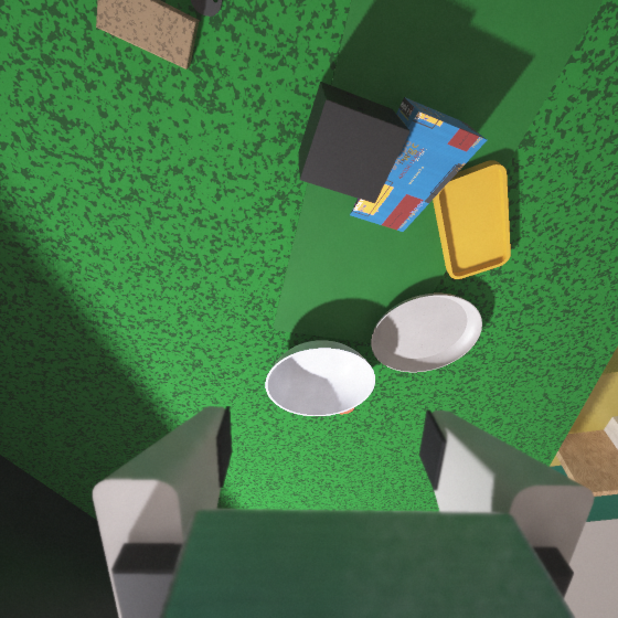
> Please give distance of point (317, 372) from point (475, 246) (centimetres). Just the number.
29.9
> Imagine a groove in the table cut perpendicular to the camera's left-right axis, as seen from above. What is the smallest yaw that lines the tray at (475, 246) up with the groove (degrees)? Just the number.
19
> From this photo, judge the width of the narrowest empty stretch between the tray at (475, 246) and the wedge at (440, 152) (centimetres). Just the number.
0.4
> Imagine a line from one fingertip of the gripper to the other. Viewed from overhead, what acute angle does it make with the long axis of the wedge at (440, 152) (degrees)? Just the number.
73
